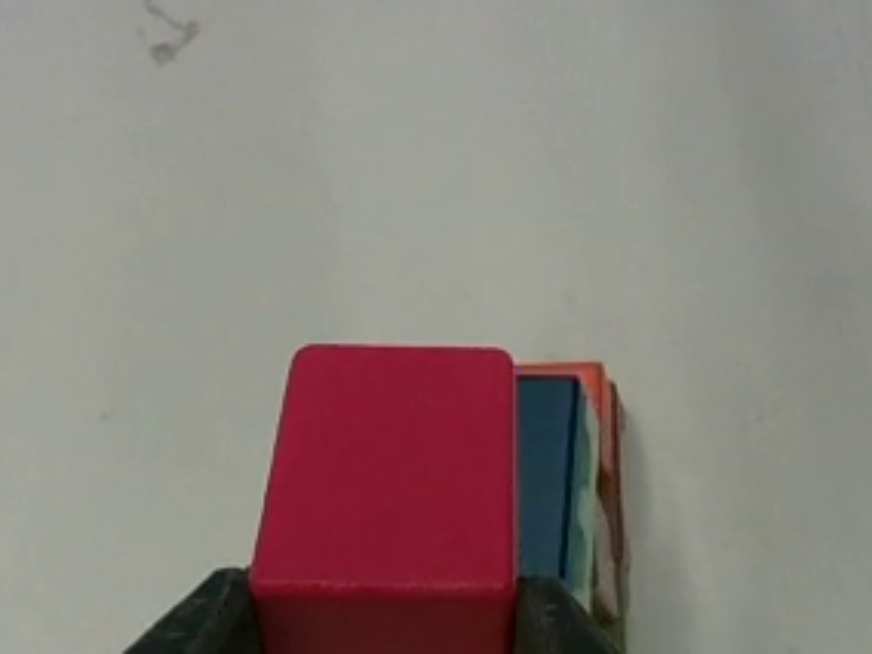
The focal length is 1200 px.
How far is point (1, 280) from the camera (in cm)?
49.5
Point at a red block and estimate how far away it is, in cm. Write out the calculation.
Position in the image: (385, 557)
Opposite edges: (253, 563), (514, 563)
Size in pixels = 514 - 253 = 261 px
Real size: about 3.2 cm
Depth = focal length * real size / size in pixels = 1200 * 3.2 / 261 = 14.7 cm
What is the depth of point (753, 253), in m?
0.427
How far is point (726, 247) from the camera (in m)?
0.429
